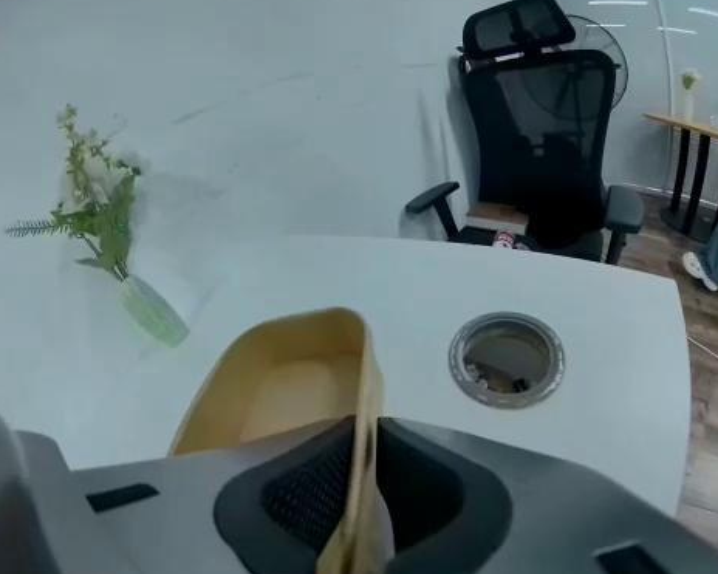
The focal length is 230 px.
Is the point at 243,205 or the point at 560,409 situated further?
the point at 243,205

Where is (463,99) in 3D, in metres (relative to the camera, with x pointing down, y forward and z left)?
(-0.959, 0.956, -0.516)

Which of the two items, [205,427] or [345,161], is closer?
[205,427]

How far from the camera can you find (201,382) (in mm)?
226

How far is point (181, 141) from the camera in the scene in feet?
1.125

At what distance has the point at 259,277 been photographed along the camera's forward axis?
1.260 ft

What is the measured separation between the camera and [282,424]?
136mm

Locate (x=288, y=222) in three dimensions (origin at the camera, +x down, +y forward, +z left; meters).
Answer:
(-0.152, 0.527, 0.164)

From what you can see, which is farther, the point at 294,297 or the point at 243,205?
the point at 243,205

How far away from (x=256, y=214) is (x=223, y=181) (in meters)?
0.094

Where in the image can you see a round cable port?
(506, 359)

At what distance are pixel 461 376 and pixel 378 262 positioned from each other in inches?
6.78

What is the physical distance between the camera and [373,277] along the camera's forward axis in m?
0.251

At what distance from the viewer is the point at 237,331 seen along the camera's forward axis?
28.0cm

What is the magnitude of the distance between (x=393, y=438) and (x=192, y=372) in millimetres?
283

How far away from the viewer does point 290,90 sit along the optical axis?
1.488 feet

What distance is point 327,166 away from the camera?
56.4 centimetres
